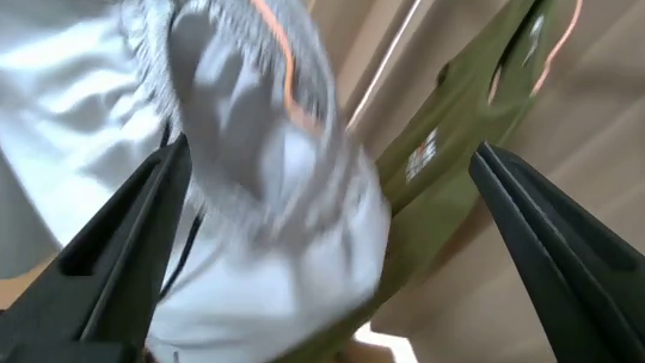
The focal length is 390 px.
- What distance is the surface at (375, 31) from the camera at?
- 30.3 inches
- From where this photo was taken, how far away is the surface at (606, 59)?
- 22.3 inches
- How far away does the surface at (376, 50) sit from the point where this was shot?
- 31.0 inches
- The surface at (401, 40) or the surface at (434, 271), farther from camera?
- the surface at (434, 271)
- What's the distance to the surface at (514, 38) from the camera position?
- 18.5 inches
